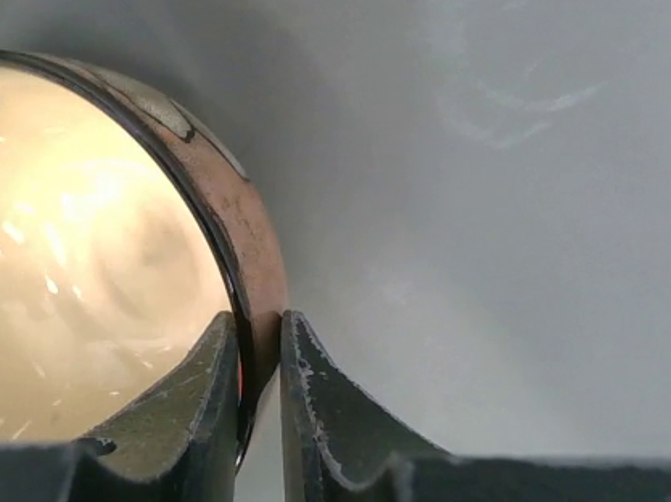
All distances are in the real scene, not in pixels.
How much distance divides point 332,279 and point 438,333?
39 mm

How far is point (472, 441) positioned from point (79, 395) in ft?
0.438

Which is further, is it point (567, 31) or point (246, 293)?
point (567, 31)

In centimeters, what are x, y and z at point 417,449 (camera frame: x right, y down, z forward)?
(1.0, 2.3, 7.6)

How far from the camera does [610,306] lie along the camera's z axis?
202 mm

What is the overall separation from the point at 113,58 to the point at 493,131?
119 millimetres

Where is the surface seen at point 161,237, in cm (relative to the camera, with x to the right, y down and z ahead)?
(-5.5, -0.4, 19.6)

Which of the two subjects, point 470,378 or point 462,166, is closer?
point 462,166

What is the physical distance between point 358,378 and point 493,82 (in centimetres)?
10.7

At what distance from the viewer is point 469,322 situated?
21.0 cm

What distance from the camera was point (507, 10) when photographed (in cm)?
17.6

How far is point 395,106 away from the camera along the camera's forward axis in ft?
0.619

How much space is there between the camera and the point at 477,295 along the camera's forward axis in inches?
8.13

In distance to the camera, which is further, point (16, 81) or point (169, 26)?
point (169, 26)

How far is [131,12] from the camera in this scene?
0.614 feet

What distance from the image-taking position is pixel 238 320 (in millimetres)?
133

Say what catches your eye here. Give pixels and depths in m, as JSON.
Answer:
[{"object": "pinkish-tan bowl", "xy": [36, 266], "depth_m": 0.192}]

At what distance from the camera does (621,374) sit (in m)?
0.210
